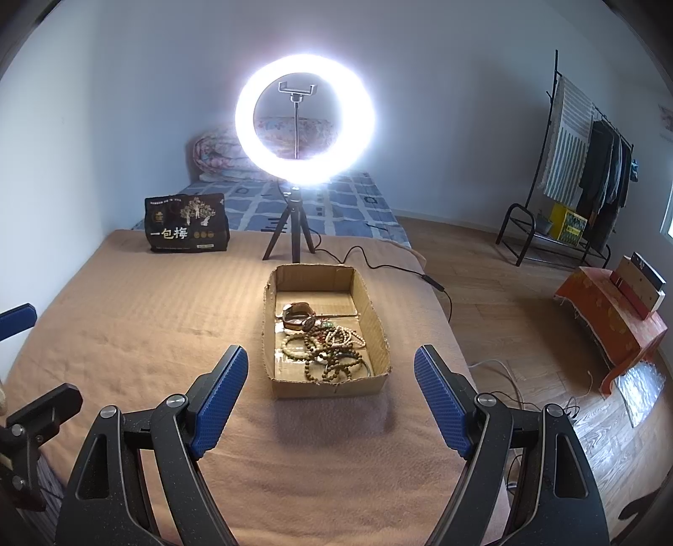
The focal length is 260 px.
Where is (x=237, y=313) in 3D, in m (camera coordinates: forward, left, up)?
(0.470, 0.179, -0.066)

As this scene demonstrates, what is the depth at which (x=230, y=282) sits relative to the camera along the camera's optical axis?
1.777ft

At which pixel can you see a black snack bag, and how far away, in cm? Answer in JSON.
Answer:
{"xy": [187, 229], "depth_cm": 59.1}

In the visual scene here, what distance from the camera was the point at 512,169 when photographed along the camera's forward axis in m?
1.58

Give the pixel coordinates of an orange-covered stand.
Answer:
(609, 318)

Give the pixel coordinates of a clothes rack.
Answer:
(589, 167)

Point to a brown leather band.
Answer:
[296,315]

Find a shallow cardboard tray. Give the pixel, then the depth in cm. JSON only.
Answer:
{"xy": [374, 323], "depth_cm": 42.0}

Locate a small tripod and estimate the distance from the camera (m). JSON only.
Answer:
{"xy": [294, 234], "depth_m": 0.556}

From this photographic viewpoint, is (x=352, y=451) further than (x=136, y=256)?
No

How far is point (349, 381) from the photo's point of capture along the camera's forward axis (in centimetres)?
30.9

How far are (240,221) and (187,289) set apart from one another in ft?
1.24

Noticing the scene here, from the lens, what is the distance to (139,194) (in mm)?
766

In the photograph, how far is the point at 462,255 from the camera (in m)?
1.50

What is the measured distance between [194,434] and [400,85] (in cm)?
188.5

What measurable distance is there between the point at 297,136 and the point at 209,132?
0.92m

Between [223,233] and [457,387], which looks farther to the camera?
[223,233]

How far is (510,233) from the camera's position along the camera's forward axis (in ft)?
6.07

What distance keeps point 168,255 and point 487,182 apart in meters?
2.11

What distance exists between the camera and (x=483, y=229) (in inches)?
75.69

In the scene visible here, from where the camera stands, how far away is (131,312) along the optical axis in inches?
16.62

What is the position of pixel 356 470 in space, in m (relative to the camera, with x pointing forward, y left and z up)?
(0.264, -0.033, -0.245)

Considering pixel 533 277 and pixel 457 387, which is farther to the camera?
pixel 533 277
